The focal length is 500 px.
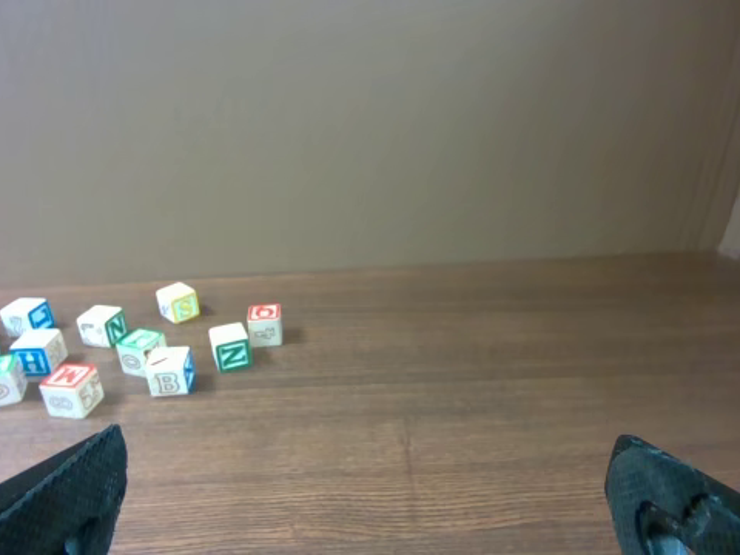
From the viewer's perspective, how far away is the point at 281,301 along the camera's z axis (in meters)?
0.561

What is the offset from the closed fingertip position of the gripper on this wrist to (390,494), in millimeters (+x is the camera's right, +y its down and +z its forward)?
(14, 104, 224)

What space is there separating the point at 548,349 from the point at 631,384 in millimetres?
76

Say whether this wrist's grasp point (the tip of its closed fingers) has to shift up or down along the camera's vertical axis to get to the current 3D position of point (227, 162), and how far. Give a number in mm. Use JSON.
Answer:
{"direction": "up", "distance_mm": 166}

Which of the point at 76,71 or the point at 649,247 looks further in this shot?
the point at 649,247

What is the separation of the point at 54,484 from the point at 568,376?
419 millimetres

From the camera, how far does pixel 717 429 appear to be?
367 mm

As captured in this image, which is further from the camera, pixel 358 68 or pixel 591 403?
pixel 358 68

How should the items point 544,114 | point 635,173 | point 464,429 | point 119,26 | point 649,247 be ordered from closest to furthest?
point 464,429 < point 119,26 < point 544,114 < point 635,173 < point 649,247

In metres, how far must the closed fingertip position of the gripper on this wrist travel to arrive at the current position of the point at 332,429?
0.292

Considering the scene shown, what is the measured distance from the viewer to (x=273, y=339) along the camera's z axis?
477 mm

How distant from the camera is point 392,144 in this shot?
57.8 centimetres

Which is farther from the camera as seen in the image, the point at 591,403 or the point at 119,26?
the point at 119,26

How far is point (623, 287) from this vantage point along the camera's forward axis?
57.9 centimetres

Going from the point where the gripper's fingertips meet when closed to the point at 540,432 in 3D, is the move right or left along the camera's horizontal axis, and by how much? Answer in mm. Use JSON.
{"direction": "right", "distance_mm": 126}

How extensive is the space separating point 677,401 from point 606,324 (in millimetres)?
119

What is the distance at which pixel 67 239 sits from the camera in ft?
1.927

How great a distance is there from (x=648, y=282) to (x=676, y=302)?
0.053 meters

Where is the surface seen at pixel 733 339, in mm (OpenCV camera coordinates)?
(348, 60, 477)

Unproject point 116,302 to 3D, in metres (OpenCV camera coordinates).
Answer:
(-0.289, 0.029, 0.565)

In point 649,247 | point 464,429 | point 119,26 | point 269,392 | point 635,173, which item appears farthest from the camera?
point 649,247

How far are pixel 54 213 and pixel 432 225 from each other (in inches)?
17.58

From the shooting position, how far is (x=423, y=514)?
1.003 feet

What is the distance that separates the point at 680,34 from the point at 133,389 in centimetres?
67.2

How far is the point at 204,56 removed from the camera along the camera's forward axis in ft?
1.703

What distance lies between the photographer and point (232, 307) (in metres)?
0.552

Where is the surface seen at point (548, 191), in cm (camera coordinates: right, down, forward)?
(22.1, -10.6, 62.1)
